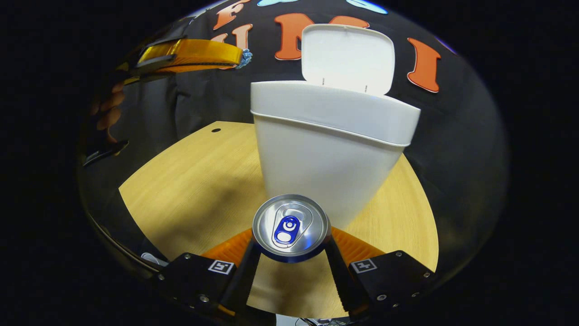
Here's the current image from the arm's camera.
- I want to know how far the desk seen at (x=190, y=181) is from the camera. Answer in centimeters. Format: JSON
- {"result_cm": 37.2}
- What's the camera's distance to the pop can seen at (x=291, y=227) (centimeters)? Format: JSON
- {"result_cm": 10.6}
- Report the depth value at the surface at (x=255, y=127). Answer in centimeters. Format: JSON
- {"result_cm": 18.9}
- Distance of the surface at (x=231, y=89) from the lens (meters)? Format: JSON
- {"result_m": 0.617}
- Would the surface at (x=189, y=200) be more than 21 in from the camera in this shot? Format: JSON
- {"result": false}
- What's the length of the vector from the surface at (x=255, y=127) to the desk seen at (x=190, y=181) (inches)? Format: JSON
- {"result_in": 13.5}
